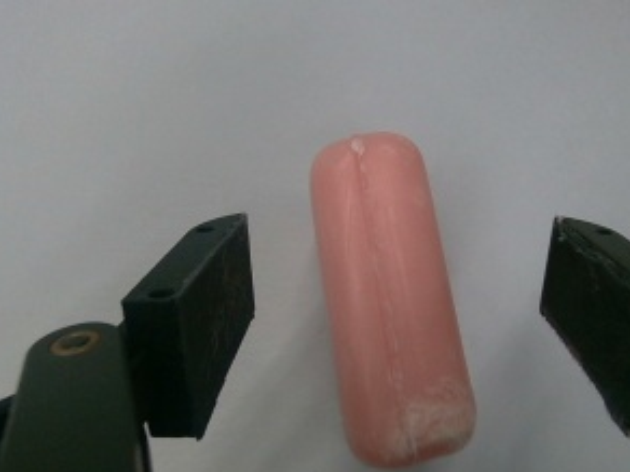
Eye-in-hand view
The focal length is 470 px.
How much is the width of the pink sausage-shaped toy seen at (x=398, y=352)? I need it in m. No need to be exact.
0.03 metres
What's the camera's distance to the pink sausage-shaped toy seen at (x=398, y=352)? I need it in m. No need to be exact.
0.10 metres
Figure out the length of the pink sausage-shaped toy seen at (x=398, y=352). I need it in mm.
78 millimetres
